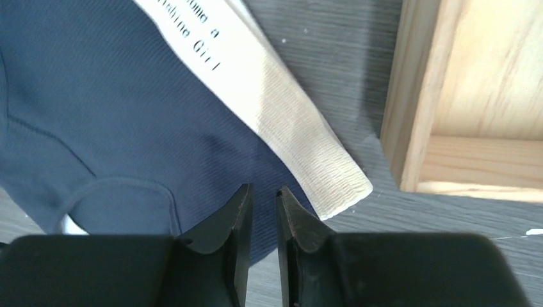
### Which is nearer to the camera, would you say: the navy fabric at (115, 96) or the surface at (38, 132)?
the navy fabric at (115, 96)

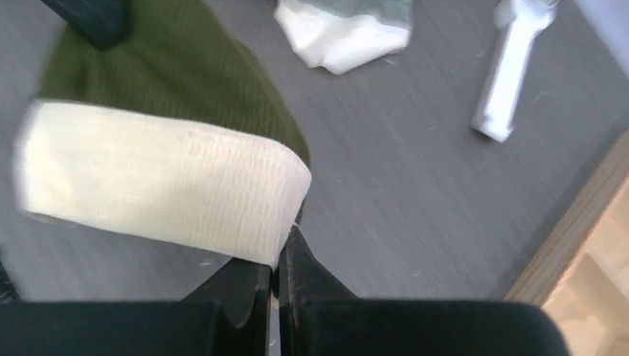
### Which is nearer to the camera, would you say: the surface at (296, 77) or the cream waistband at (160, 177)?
the cream waistband at (160, 177)

